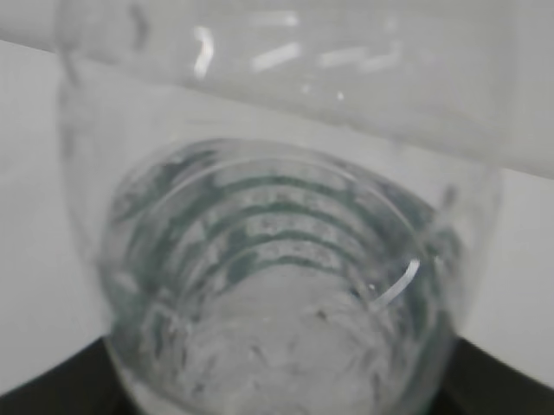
Input: Say whether the spot at 45,296 sits closer to the lens than the spot at 23,148 does.
A. Yes
B. No
Output: A. Yes
Input: Along the optical axis, what's the offset from the spot at 27,226 to the spot at 511,19?
A. 9.5 centimetres
B. 4.9 centimetres
Output: B. 4.9 centimetres
Input: distance camera the spot at 540,217
A. 33.9 centimetres
B. 127.3 centimetres
C. 246.6 centimetres
D. 65.7 centimetres
Output: A. 33.9 centimetres
Input: I want the one farther from the camera, the spot at 28,121 or the spot at 514,213.
A. the spot at 514,213
B. the spot at 28,121
Output: B. the spot at 28,121
Input: Distance of the spot at 23,148 relative to the spot at 28,121?
A. 5.2 centimetres
B. 9.1 centimetres
Output: A. 5.2 centimetres
